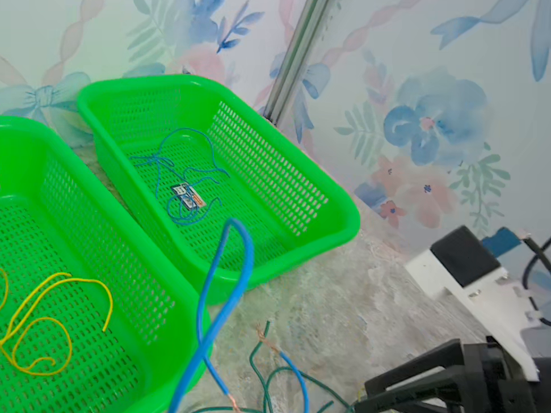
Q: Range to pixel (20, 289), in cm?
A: 34.8 centimeters
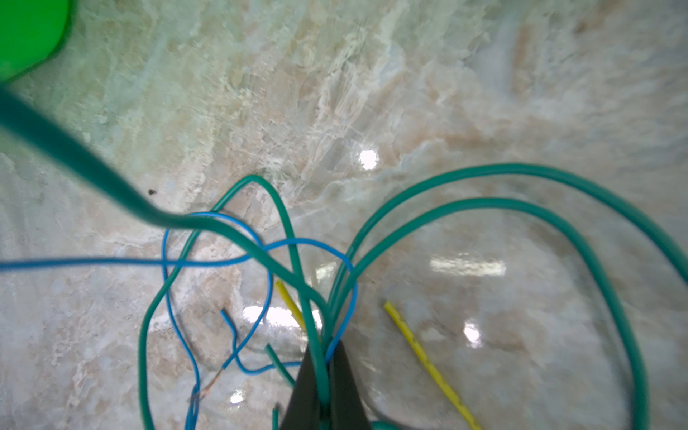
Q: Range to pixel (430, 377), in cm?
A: 9.7 centimeters
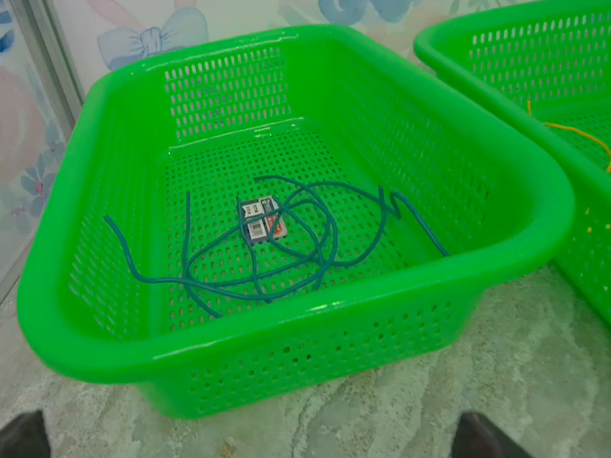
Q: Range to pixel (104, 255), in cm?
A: 26.2 centimeters
